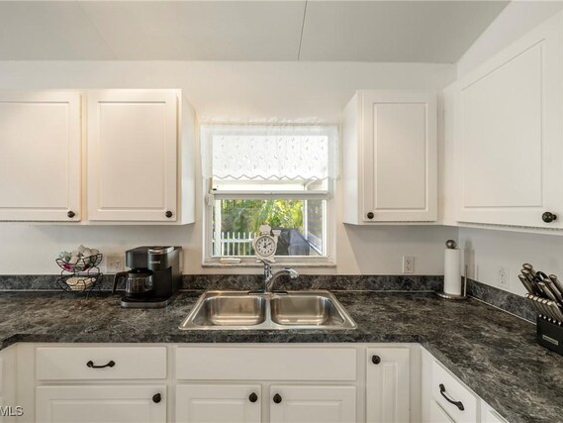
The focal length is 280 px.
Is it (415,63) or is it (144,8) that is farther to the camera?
(415,63)

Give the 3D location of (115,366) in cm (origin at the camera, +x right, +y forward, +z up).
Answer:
(-76, 123, -71)

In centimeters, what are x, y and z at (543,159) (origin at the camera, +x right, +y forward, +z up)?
(98, 107, 19)

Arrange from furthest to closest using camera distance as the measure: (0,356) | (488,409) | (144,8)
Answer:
(144,8), (0,356), (488,409)

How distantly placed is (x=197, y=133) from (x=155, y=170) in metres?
0.49

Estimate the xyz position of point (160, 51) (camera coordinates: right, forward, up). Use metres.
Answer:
(-0.80, 1.80, 1.06)

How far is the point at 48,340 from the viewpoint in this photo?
122 cm

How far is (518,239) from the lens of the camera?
1.53 meters

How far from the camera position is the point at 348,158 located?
183 centimetres

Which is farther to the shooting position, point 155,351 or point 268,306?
point 268,306

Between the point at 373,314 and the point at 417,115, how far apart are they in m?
1.16

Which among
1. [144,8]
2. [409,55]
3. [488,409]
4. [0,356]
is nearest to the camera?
[488,409]

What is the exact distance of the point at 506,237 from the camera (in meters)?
1.60

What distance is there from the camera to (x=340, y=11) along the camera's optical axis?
156cm

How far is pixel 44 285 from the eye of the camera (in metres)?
1.83

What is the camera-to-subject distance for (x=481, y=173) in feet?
4.50

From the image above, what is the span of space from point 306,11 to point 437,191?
4.19ft

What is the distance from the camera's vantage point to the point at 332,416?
1.28m

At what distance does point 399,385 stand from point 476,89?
146 centimetres

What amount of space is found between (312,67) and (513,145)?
1.30 metres

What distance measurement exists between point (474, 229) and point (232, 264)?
162cm

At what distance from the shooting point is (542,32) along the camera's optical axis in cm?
107

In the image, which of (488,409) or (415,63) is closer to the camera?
(488,409)
